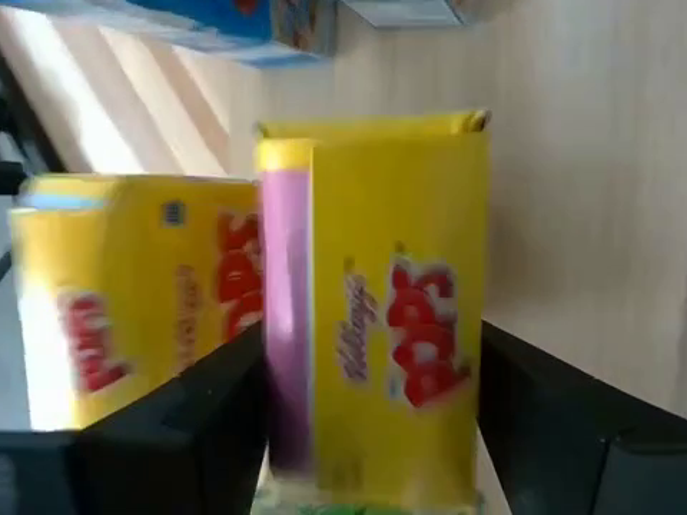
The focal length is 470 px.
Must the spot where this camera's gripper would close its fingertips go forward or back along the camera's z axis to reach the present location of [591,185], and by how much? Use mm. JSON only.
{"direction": "forward", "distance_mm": 62}

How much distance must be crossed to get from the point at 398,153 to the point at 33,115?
1.324ft

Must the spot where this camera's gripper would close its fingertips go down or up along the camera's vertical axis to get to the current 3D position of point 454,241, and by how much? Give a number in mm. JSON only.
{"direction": "up", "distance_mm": 23}

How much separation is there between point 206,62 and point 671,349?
28.6 centimetres

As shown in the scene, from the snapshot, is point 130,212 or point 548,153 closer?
point 130,212

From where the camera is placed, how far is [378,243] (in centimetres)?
7.7

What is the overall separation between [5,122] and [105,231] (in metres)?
0.345

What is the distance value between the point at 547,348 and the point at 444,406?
0.123 meters

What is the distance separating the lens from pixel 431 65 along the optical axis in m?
0.189

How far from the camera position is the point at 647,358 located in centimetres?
17.2

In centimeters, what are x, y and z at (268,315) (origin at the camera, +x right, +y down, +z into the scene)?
(-1.4, 1.0, 8.3)

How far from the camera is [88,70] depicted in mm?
339

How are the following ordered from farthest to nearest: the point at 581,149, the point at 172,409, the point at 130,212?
1. the point at 581,149
2. the point at 130,212
3. the point at 172,409

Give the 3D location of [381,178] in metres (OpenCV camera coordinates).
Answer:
(0.006, -0.013, 0.075)

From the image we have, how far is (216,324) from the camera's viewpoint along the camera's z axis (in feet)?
0.414

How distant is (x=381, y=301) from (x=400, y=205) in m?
0.016

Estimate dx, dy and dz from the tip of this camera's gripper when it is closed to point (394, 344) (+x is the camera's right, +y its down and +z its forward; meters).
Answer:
(0.001, -0.005, -0.031)

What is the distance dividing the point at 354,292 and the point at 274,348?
0.018 meters

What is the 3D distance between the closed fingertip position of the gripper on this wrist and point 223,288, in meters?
0.047

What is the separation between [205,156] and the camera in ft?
0.989

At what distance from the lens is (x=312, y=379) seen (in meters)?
0.080

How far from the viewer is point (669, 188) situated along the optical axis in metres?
0.162

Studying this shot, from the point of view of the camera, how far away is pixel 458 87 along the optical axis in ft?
0.612

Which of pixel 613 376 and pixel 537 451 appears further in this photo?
pixel 613 376

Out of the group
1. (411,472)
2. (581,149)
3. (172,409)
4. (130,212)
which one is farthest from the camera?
(581,149)

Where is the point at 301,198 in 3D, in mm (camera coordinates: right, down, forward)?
(-7, -10, 76)

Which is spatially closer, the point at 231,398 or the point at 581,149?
the point at 231,398
